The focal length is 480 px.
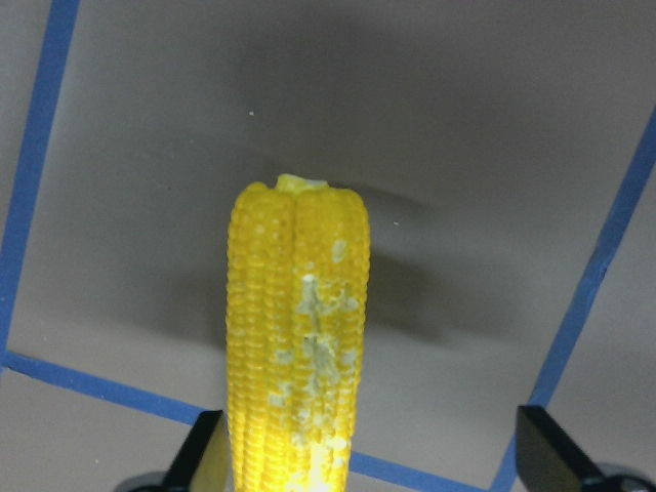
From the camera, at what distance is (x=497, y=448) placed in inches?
8.51

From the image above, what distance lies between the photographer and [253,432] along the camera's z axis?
0.549 feet

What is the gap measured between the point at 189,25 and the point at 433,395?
18.4 cm

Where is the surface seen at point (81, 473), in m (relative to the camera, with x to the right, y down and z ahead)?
(-0.115, 0.104, 0.218)

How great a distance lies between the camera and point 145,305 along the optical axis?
0.204m

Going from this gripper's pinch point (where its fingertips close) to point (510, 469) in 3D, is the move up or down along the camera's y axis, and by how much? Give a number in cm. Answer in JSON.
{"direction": "down", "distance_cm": 4.5}

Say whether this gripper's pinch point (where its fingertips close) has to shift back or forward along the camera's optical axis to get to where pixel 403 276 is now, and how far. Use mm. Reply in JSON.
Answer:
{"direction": "forward", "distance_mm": 42}

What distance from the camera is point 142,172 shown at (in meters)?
0.193

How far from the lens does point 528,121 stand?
0.190 m

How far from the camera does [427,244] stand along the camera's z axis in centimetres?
19.9

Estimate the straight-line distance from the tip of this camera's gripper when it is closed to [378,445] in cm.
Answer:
6.5

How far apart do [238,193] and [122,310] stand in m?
0.072

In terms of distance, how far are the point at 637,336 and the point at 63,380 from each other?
253 millimetres

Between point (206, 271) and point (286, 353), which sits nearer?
point (286, 353)

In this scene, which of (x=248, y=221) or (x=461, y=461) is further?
(x=461, y=461)

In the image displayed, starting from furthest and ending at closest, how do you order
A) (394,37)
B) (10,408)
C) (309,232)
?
(10,408)
(394,37)
(309,232)

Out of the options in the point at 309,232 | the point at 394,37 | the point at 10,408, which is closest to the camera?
the point at 309,232

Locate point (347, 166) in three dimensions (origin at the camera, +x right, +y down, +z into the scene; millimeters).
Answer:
(7, -33, 193)

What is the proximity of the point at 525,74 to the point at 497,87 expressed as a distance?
0.039 ft

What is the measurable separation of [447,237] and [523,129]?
0.052 m

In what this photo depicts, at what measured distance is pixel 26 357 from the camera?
0.208 m

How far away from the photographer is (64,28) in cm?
18.2

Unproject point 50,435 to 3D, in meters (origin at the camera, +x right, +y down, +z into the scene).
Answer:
(-0.127, 0.085, 0.215)

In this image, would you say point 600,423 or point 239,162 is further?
point 600,423

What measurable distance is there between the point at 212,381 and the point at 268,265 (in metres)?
0.082

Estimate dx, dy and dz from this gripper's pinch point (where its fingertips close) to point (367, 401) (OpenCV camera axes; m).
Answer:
(0.004, 0.011, 0.052)

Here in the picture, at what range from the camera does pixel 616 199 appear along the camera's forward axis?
0.643 feet
